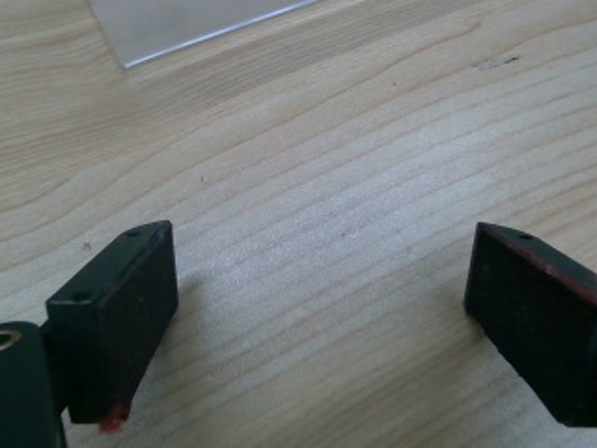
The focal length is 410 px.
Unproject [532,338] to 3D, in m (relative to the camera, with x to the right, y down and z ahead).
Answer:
(0.050, 0.024, 0.087)

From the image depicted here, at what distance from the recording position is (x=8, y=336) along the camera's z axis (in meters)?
0.065

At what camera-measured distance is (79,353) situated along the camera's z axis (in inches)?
2.65

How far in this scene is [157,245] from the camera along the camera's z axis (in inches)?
3.55

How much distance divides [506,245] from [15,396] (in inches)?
3.81

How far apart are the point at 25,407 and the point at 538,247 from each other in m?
0.099

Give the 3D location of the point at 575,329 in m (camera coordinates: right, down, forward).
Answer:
(0.051, 0.019, 0.075)

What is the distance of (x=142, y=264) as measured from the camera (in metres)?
0.082

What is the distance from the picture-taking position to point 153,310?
8.9cm

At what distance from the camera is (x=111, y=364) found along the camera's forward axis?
0.227ft

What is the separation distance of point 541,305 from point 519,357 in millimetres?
15

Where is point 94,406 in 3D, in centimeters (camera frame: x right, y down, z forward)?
(-3.7, 3.3, 7.1)

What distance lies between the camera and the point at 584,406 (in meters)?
0.076

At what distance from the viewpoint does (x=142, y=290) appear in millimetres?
82

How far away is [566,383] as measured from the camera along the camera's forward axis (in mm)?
78
